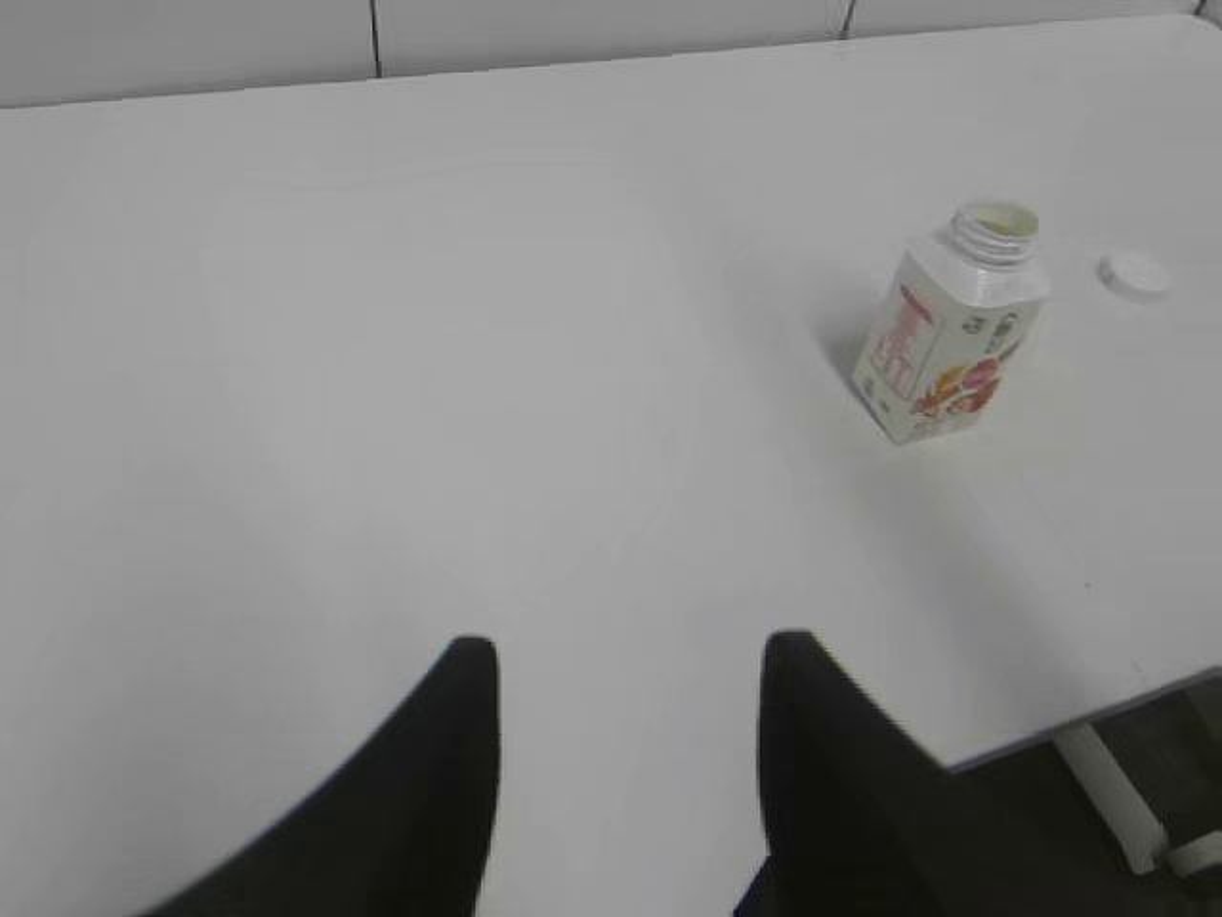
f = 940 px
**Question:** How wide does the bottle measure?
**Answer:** About 0.066 metres.

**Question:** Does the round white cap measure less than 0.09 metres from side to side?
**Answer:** Yes.

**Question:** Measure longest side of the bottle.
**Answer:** About 0.128 metres.

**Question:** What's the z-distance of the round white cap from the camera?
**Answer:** About 0.611 metres.

